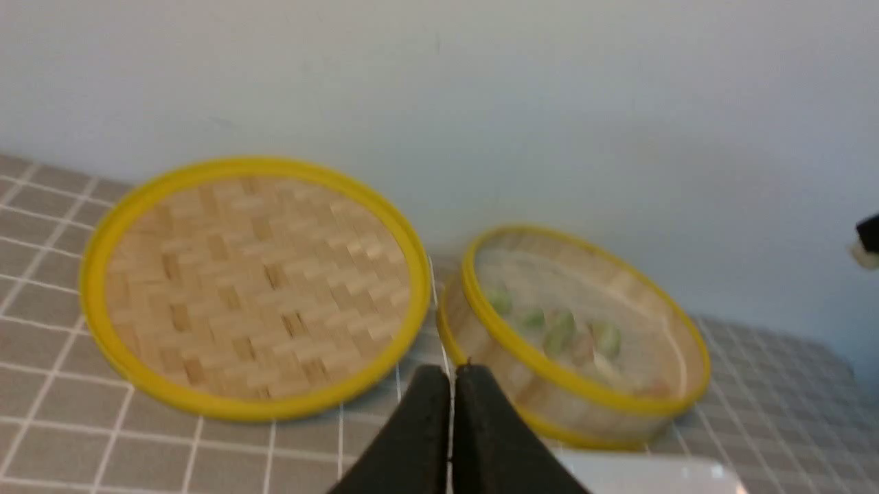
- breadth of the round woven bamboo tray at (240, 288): 25.6 cm
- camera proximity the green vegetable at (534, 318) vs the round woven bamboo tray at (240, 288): the round woven bamboo tray
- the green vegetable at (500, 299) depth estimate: 59.0 cm
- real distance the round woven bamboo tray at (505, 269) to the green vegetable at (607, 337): 12.8 cm
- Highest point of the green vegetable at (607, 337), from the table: 5.3 cm
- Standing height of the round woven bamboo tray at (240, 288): 7.4 cm
